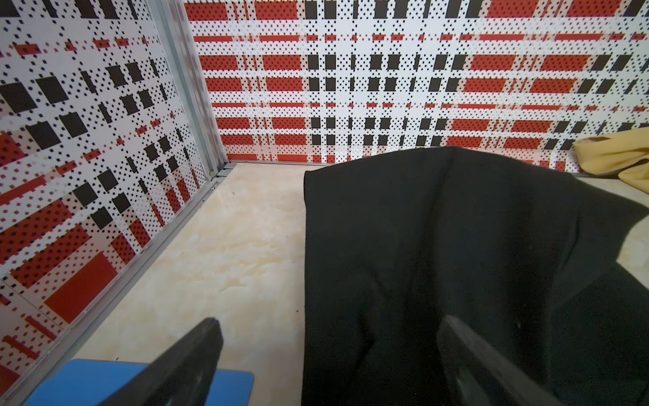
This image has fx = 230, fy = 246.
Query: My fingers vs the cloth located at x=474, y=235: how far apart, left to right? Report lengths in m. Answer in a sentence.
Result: Centering the tool tip on the cloth located at x=474, y=235 calls for a sideways translation of 0.107 meters right.
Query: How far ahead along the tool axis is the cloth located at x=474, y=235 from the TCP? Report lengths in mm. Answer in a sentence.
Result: The gripper's remaining advance to be level with the cloth located at x=474, y=235 is 73 millimeters.
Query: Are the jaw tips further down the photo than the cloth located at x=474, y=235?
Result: Yes.
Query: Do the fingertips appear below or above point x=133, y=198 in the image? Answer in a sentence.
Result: The fingertips appear below point x=133, y=198 in the image.
